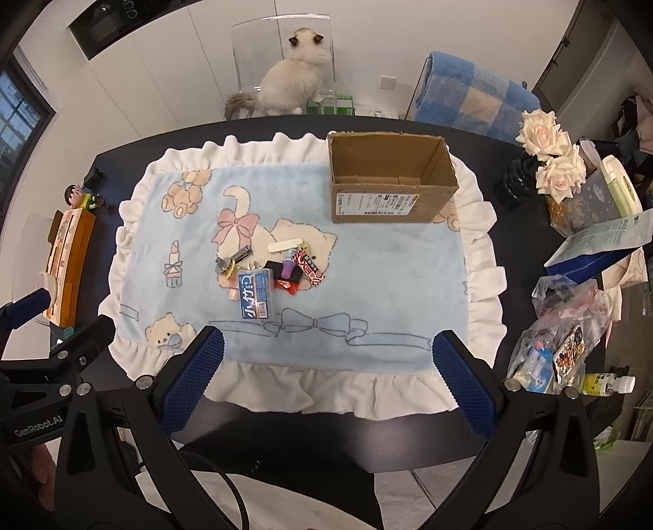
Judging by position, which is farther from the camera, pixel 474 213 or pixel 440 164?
pixel 474 213

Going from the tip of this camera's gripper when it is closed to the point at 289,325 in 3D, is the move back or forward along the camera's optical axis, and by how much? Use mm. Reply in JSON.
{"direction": "forward", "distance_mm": 282}

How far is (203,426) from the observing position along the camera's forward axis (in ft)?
1.17

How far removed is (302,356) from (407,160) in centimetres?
39.8

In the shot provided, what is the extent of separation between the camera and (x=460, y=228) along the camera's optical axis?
44.8cm

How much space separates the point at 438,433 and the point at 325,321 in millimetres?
305

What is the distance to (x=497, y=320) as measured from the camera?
1.303 ft

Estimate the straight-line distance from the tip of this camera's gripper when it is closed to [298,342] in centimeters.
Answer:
29.6

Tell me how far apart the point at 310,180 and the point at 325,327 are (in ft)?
0.94

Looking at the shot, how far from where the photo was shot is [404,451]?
1.105ft

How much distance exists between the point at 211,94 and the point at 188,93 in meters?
0.17

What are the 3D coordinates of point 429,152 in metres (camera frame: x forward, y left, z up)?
(0.401, -0.186, 0.191)

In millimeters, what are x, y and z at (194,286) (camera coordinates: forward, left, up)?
(432, 255, -55)

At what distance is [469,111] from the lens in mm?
622

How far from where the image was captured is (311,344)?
401 millimetres

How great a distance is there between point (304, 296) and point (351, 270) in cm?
9.3

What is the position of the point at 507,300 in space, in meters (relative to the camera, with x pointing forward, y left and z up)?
(0.413, -0.369, -0.088)

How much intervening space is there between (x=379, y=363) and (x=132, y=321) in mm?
508

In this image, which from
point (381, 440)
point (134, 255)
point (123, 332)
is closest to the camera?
point (381, 440)

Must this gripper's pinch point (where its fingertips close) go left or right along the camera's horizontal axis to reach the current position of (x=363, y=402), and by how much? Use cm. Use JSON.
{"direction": "right", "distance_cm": 5.7}

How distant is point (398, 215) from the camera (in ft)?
1.41

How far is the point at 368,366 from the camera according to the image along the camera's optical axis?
1.266ft

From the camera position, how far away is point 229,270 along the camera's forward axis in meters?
0.43

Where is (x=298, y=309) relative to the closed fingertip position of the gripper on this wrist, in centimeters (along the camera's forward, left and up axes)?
(29.0, 5.0, -5.1)

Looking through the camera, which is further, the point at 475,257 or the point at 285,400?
the point at 475,257

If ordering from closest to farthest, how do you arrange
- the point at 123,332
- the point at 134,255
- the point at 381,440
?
the point at 381,440 → the point at 123,332 → the point at 134,255

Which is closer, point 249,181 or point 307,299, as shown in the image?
point 307,299
